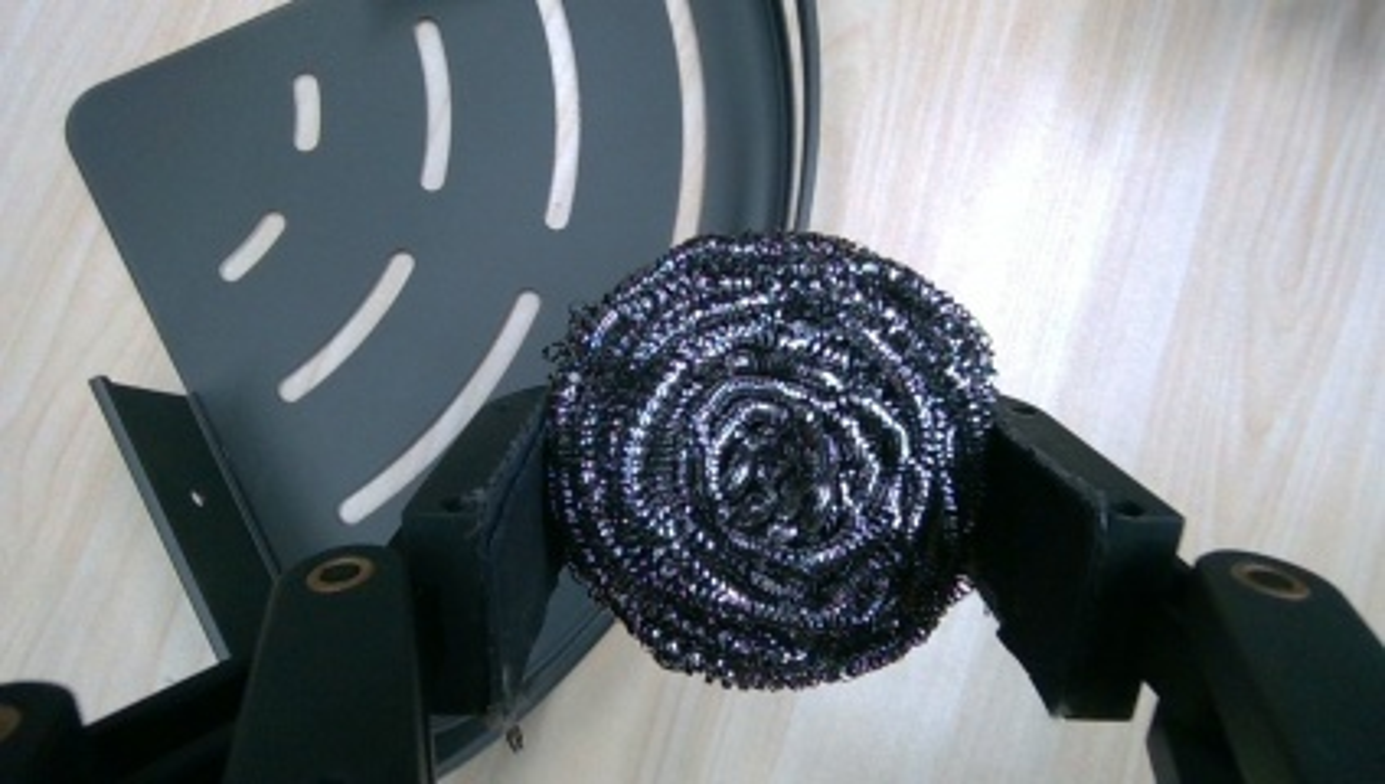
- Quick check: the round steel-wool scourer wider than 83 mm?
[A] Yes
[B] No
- [B]
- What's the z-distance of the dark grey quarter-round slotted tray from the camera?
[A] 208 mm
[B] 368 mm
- [A]
